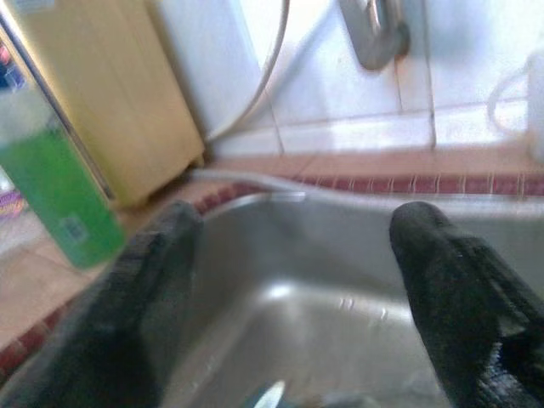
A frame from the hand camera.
(1) Between the tap at (x=375, y=34) and the thin hose at (x=269, y=74), what's closest to the camera?
Solution: the tap
(2) Between the surface at (x=291, y=148) and the surface at (x=342, y=212), what's closest to the camera?
Solution: the surface at (x=342, y=212)
(3) Between the surface at (x=519, y=123) and the surface at (x=446, y=321), what's closest to the camera?
Solution: the surface at (x=446, y=321)
(4) Between the surface at (x=476, y=311) and the surface at (x=288, y=250), what's closest to the camera?
Solution: the surface at (x=476, y=311)
